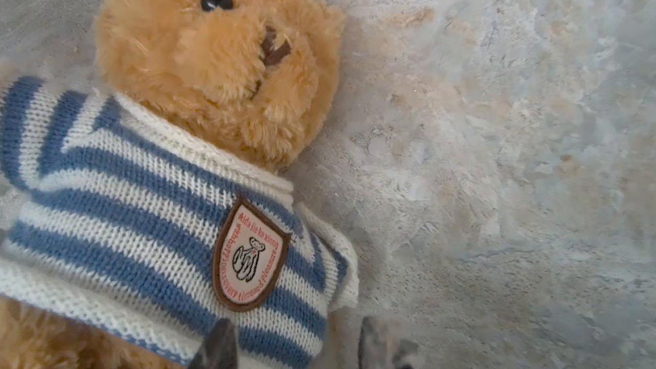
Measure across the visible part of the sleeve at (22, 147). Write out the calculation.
True span ≈ 4.4 cm
Endpoints: (7, 189), (46, 82)
Span in the image = √((46 - 7)² + (189 - 82)²) = 114 px
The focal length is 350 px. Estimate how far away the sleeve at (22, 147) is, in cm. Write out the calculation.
Distance = focal length · true span / span in the image = 350 · 4.4 / 114 = 13.5 cm
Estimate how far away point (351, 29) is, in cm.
25.0
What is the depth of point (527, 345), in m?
0.164
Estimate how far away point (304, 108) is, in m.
0.163
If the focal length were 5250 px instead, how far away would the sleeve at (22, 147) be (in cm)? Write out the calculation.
Distance = focal length · true span / span in the image = 5250 · 4.4 / 114 = 202.6 cm
